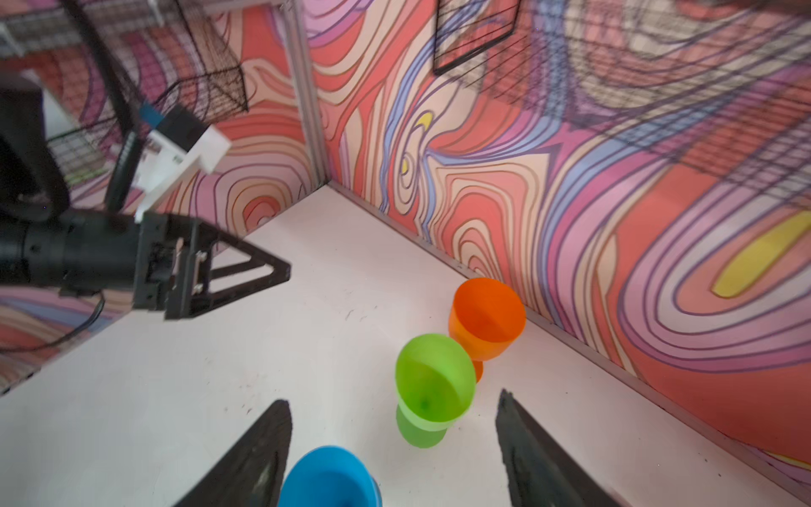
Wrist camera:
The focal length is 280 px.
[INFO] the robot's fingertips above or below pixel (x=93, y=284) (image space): below
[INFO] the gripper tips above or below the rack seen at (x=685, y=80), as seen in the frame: below
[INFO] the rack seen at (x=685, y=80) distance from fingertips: 39.7cm
